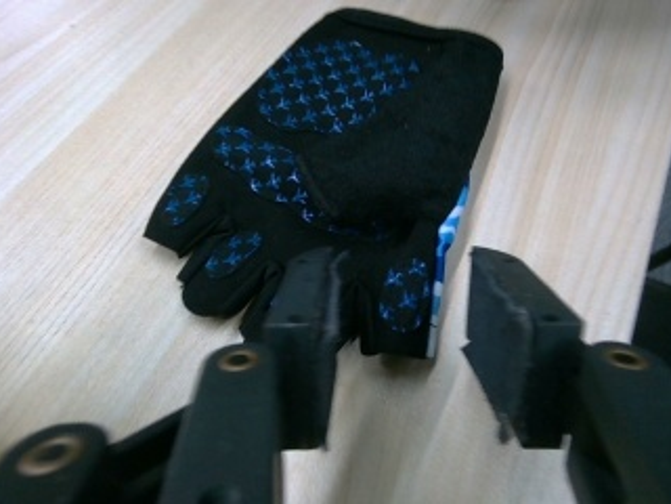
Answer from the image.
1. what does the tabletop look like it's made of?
It looks like light-coloured wood or a wood-effect laminate.
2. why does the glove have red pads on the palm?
The pads on the palm aren't red, they have a blue pattern on black.
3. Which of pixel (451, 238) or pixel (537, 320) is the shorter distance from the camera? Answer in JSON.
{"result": "pixel (537, 320)"}
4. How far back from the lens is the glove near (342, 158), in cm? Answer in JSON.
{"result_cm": 12.9}
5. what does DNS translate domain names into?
IP addresses
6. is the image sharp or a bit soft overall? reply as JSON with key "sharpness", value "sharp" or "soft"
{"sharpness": "soft"}
